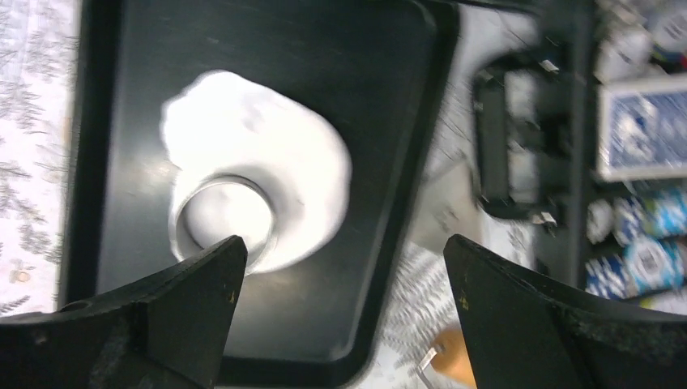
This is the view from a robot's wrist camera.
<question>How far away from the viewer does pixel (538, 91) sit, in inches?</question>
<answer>11.4 in from the camera.</answer>
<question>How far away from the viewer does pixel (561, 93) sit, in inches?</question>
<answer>10.5 in from the camera.</answer>
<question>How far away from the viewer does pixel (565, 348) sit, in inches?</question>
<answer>2.6 in from the camera.</answer>
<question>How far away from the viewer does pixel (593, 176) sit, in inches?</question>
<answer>10.6 in from the camera.</answer>
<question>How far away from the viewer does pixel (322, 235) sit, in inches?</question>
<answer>10.9 in from the camera.</answer>
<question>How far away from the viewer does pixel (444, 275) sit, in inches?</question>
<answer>12.9 in from the camera.</answer>
